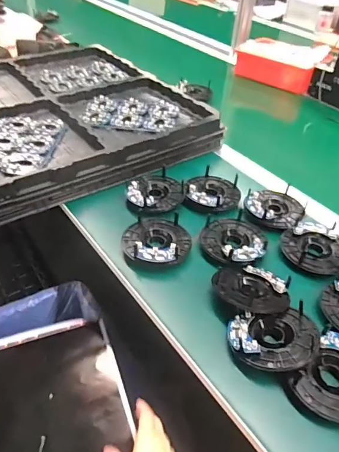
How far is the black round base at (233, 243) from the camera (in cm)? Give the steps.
Endpoints: (198, 240), (267, 241)
Actual size ~ 10.4 cm
Apparent size = sqrt((267 - 198)**2 + (241 - 240)**2) = 69 px
Focal length ~ 360 px
Distance = focal length * actual size / apparent size = 360 * 10.4 / 69 = 54.3 cm
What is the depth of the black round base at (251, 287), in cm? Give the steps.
Endpoints: (212, 290), (288, 290)
Actual size ~ 10.1 cm
Apparent size = 288 - 212 = 76 px
Distance = focal length * actual size / apparent size = 360 * 10.1 / 76 = 47.8 cm
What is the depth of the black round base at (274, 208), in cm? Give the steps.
Endpoints: (242, 204), (304, 215)
Actual size ~ 10.6 cm
Apparent size = sqrt((304 - 242)**2 + (215 - 204)**2) = 63 px
Distance = focal length * actual size / apparent size = 360 * 10.6 / 63 = 60.6 cm
